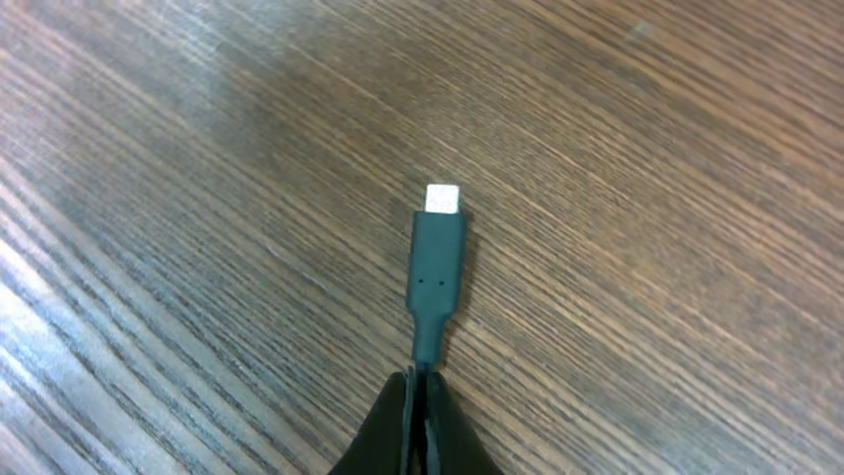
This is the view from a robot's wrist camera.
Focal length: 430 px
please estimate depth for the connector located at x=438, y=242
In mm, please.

approx. 102 mm

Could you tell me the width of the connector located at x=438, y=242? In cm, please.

approx. 1.2 cm

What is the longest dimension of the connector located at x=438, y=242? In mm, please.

approx. 44 mm

